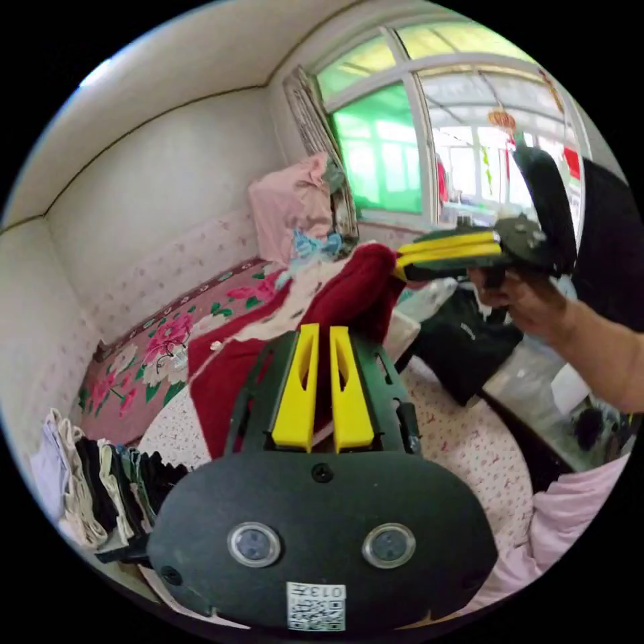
**Question:** What's the camera depth reading for the surface at column 345, row 230?
(A) 1.22m
(B) 2.63m
**Answer:** A

